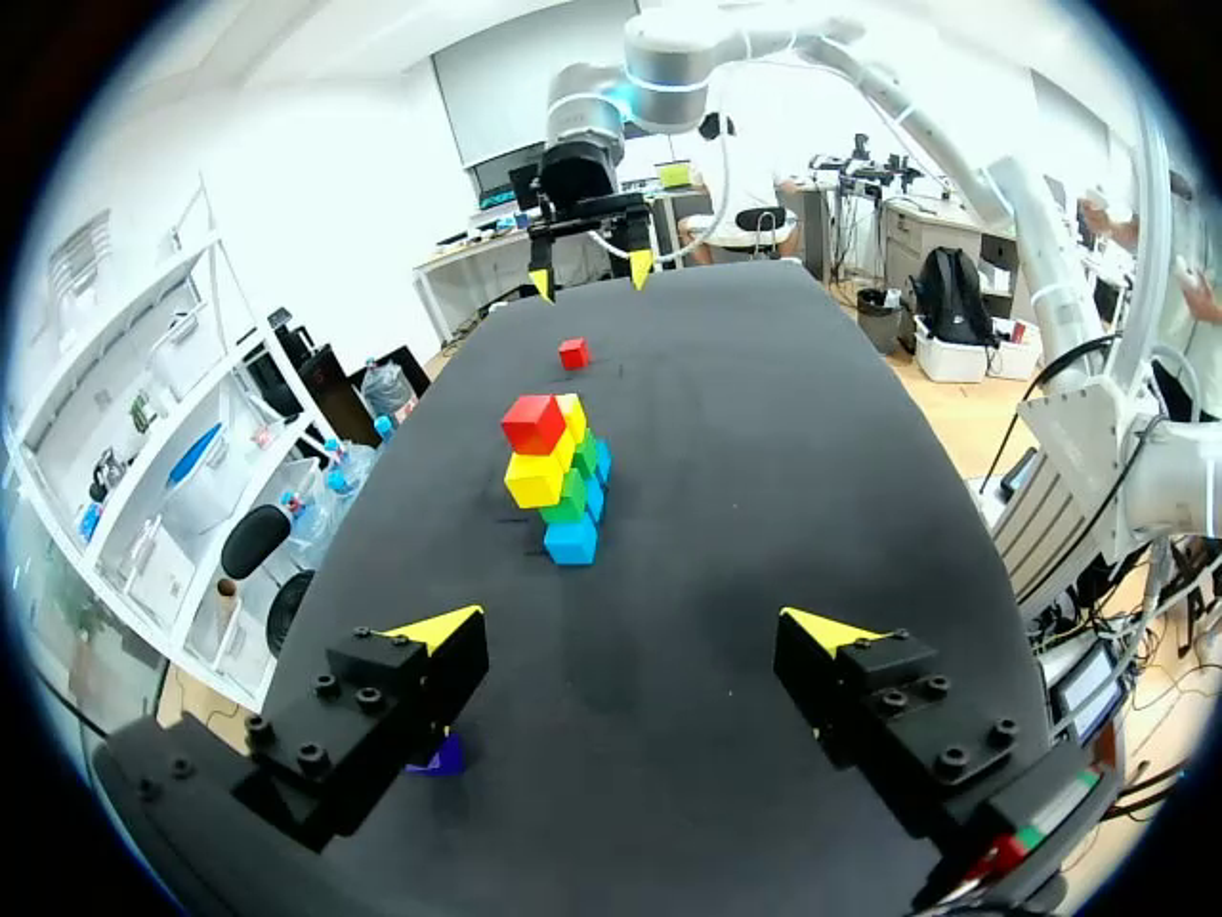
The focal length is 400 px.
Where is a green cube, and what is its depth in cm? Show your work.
Position in the image: (569, 511)
Opposite edges: (556, 522), (583, 482)
Apparent size = sqrt((583 - 556)**2 + (522 - 482)**2) = 48 px
Physical size ~ 3.6 cm
Distance = focal length * physical size / apparent size = 400 * 3.6 / 48 = 30.0 cm
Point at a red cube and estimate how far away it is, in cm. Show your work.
Position in the image: (531, 425)
Opposite edges: (533, 396), (533, 453)
Apparent size = 453 - 396 = 57 px
Physical size ~ 3.9 cm
Distance = focal length * physical size / apparent size = 400 * 3.9 / 57 = 27.4 cm
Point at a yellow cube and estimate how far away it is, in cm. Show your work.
Position in the image: (531, 476)
Opposite edges: (536, 456), (556, 501)
Apparent size = sqrt((556 - 536)**2 + (501 - 456)**2) = 49 px
Physical size ~ 3.4 cm
Distance = focal length * physical size / apparent size = 400 * 3.4 / 49 = 27.8 cm
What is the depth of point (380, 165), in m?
1.82
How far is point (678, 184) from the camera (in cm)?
216.5
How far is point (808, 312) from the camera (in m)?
0.54
